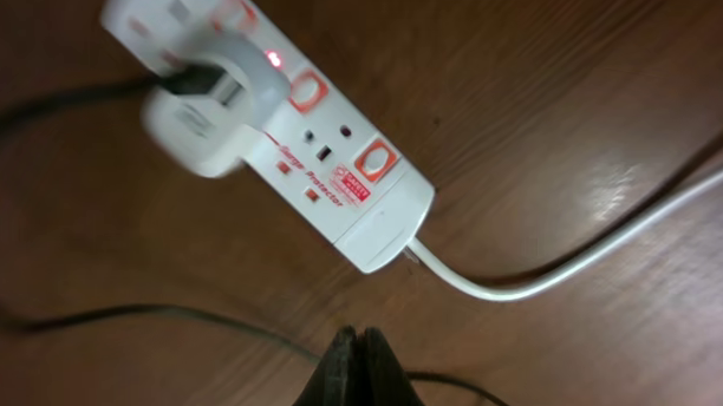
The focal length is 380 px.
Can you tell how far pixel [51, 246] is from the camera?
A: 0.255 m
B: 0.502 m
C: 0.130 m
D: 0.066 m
A
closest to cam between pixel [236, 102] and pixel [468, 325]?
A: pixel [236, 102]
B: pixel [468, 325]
A
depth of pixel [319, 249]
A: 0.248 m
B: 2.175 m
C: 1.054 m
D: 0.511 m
A
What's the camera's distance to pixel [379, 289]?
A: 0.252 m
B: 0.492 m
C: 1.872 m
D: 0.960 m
A
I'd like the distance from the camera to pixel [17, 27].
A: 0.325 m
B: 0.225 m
B
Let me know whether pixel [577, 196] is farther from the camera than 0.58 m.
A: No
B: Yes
A
